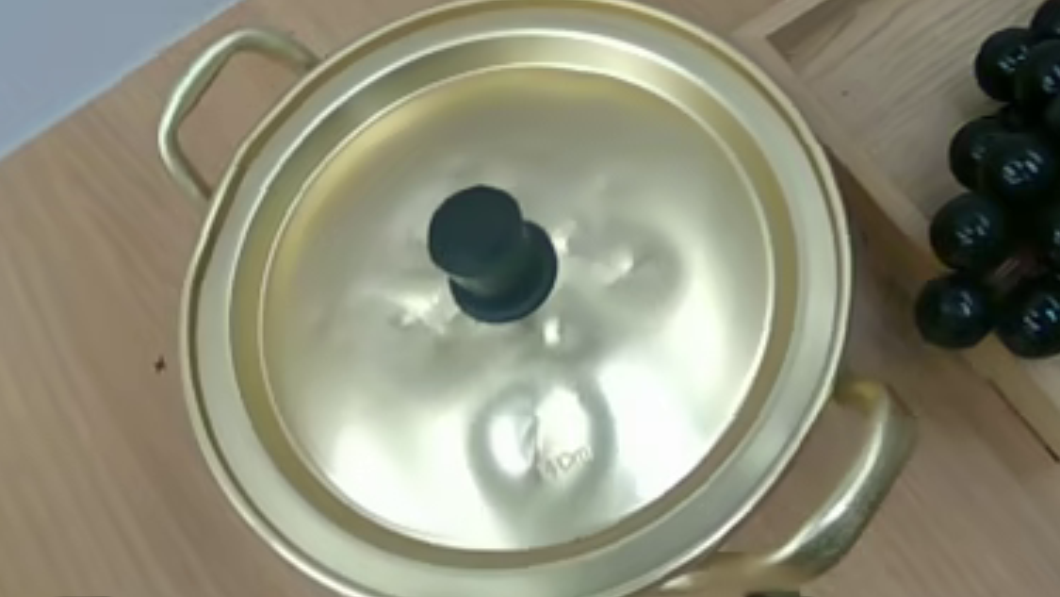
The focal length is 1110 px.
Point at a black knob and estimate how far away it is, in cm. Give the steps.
Position in the image: (501, 264)
Endpoints: (454, 197), (529, 310)
Apparent span = √((529 − 454)² + (310 − 197)²) = 136 px
Real span ≈ 3.3 cm
Depth = focal length × real span ÷ apparent span = 1110 × 3.3 ÷ 136 = 26.9 cm
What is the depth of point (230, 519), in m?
0.351
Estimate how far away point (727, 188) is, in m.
0.276
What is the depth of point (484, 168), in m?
0.289
